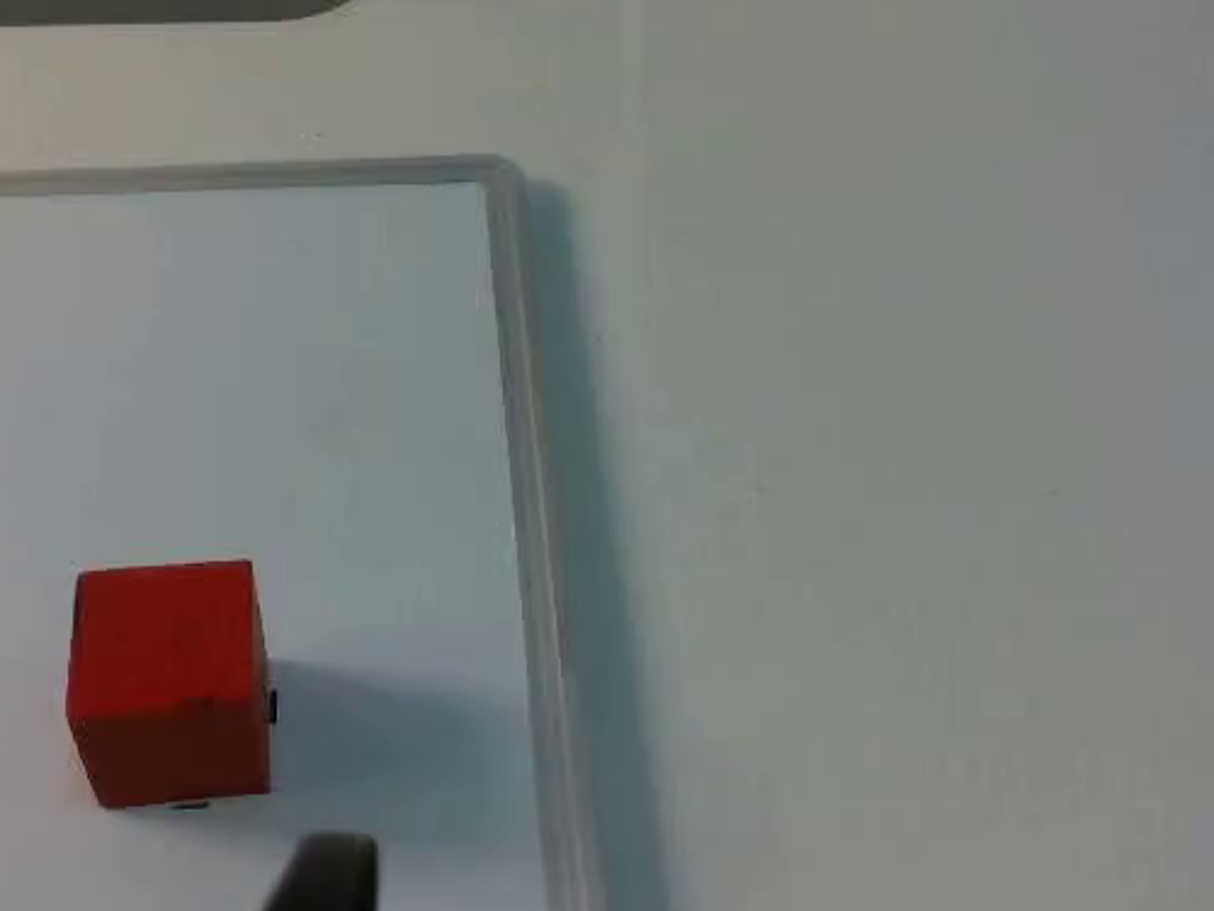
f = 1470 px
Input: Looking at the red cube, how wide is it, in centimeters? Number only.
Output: 5.2
